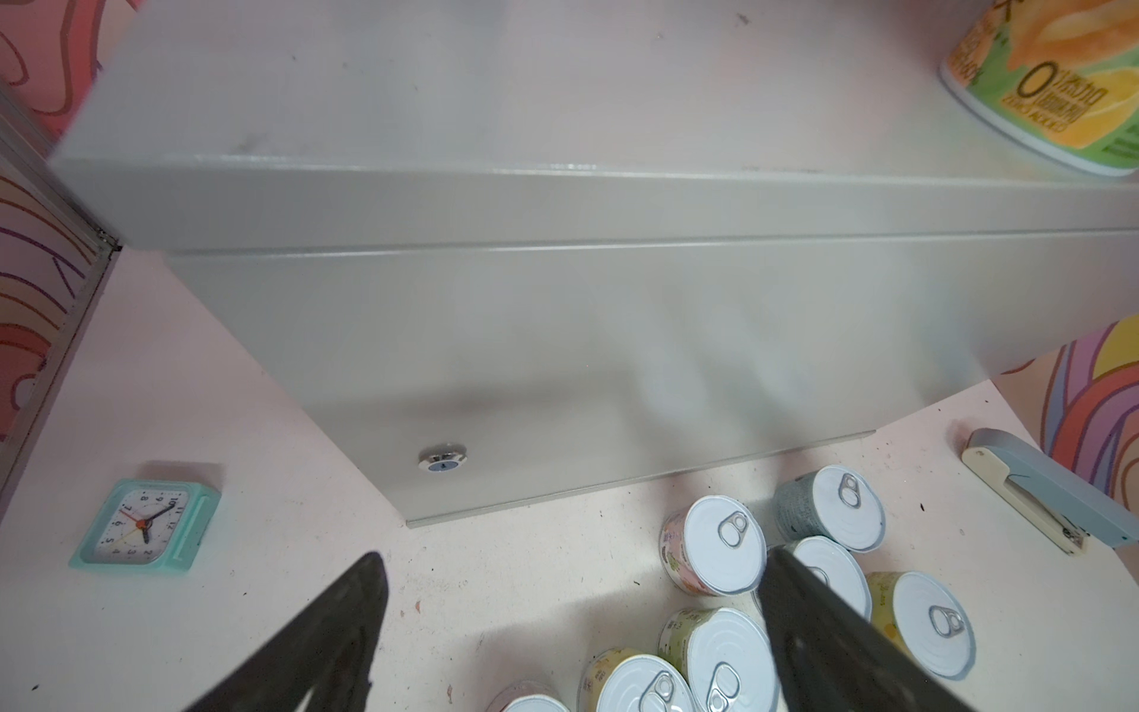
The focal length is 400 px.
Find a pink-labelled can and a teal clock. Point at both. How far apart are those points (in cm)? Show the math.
Pink-labelled can: pixel (713, 547), depth ≈ 33.9 cm
Teal clock: pixel (148, 527), depth ≈ 30.2 cm
Offset across the image ≈ 44.4 cm
Depth offset = 33.9 - 30.2 = 3.7 cm
Straight-line distance = √(offset across the image² + depth offset²) = √(44.4² + 3.7²) = 44.6 cm
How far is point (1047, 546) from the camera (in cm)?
47.0
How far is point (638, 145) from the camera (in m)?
0.093
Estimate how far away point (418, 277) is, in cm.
10.1
